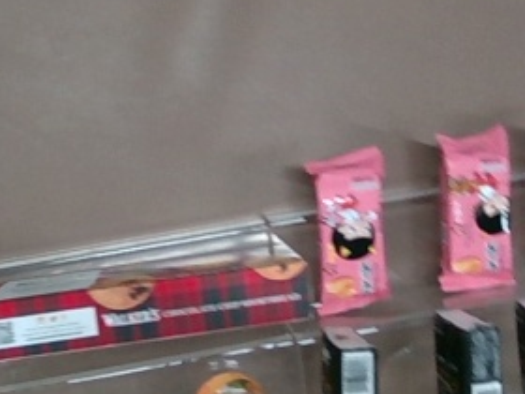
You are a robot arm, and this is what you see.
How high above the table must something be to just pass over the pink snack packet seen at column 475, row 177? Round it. Its top is 7 centimetres up.
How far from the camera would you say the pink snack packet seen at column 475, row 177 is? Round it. It's roughly 55 centimetres from the lens.
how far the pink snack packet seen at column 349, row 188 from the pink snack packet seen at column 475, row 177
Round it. 10 centimetres
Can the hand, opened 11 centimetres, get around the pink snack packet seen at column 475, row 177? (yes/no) Yes.
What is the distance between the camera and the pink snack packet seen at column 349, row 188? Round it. It's roughly 54 centimetres from the lens.
